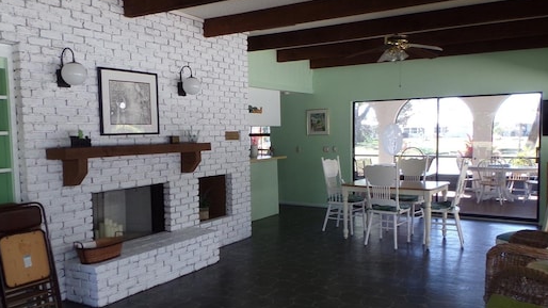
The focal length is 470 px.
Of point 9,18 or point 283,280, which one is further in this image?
point 283,280

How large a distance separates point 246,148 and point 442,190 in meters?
2.55

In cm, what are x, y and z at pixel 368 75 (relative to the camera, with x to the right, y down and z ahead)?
(162, -135, 814)

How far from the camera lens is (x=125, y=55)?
14.8 feet

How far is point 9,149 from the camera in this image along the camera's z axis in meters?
3.72

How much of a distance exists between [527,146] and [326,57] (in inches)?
144

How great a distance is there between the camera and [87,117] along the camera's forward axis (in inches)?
165

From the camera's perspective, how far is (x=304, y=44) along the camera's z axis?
20.4 ft

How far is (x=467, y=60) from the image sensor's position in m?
7.35

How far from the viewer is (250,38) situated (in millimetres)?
6572

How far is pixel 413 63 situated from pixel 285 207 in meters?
3.38

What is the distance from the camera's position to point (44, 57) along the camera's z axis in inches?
151

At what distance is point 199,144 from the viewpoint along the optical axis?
16.8ft

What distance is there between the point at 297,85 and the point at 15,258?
565 centimetres

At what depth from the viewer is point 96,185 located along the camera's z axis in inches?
168

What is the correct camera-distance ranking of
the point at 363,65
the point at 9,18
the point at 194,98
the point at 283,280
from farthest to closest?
1. the point at 363,65
2. the point at 194,98
3. the point at 283,280
4. the point at 9,18

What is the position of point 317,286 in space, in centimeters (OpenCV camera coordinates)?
(39, 120, 428)

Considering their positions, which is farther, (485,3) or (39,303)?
(485,3)

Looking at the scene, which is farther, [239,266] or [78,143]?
[239,266]

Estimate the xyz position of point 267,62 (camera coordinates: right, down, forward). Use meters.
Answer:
(-0.11, -1.44, 7.45)

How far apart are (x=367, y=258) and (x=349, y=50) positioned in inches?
131

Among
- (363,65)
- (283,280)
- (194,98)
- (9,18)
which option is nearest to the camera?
(9,18)

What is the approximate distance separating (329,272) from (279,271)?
1.64ft
